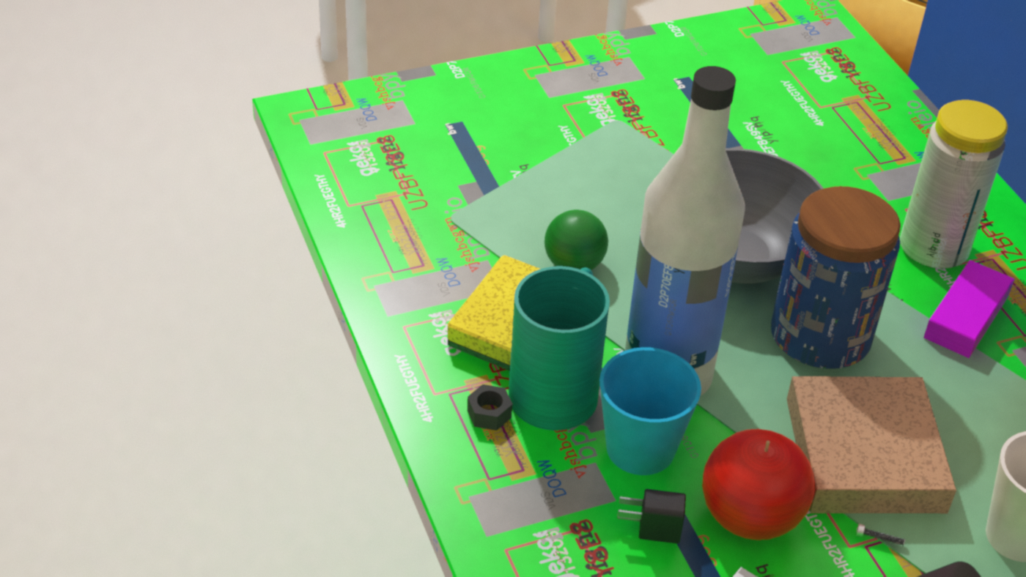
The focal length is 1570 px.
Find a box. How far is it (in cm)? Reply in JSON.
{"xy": [871, 444], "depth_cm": 122.5}
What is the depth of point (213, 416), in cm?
208.4
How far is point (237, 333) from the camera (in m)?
2.196
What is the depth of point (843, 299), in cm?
126.0
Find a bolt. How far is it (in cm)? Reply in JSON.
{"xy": [879, 535], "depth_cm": 119.1}
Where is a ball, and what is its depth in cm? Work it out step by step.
Location: (576, 240)
Edges: (545, 235), (608, 243)
Apparent size = sqrt((608 - 545)^2 + (243 - 235)^2) = 64 px
Physical size: about 5.5 cm
Distance = focal length * physical size / apparent size = 1570 * 5.5 / 64 = 134.9 cm
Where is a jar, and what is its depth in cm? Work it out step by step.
Location: (835, 277)
Edges: (809, 365), (859, 189)
Apparent size = sqrt((859 - 809)^2 + (365 - 189)^2) = 183 px
Physical size: about 15.4 cm
Distance = focal length * physical size / apparent size = 1570 * 15.4 / 183 = 132.1 cm
